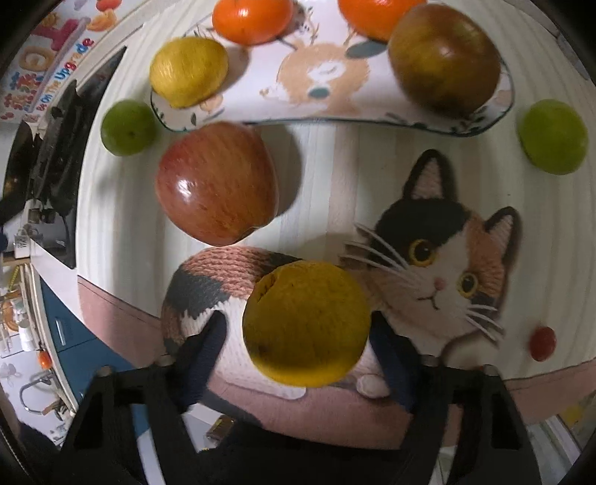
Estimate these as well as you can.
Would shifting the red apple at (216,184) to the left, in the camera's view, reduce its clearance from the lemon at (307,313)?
no

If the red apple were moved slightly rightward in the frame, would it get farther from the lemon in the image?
no

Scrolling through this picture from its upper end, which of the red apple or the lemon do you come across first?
the red apple

